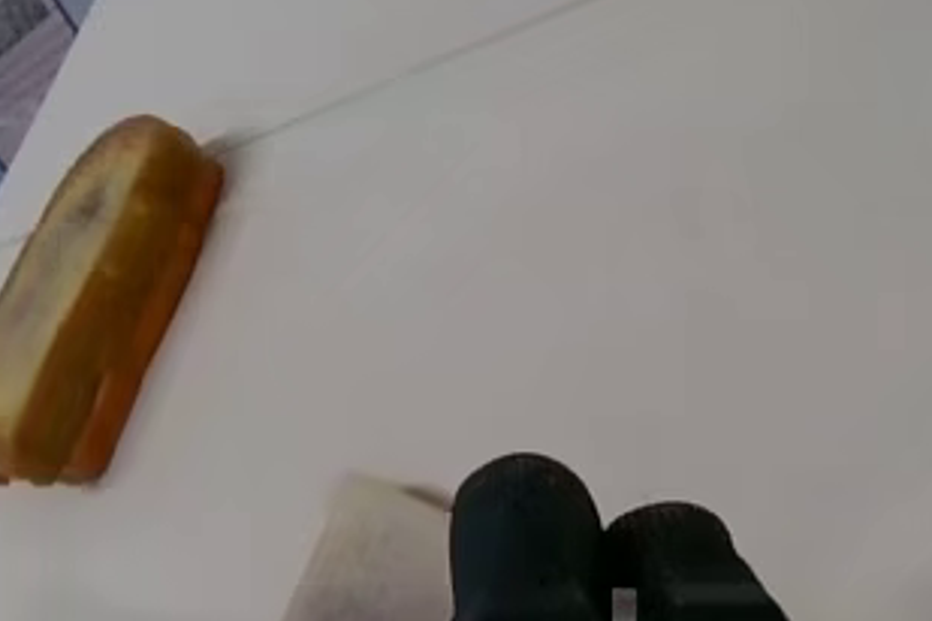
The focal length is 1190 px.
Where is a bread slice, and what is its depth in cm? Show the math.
Location: (40, 402)
Opposite edges: (1, 482), (180, 130)
Size in the image = sqrt((180 - 1)^2 + (482 - 130)^2) = 395 px
Physical size: about 13.8 cm
Distance from the camera = focal length * physical size / size in the image = 1190 * 13.8 / 395 = 41.6 cm
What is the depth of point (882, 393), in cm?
17.7
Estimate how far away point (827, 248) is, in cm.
19.8
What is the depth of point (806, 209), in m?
0.21
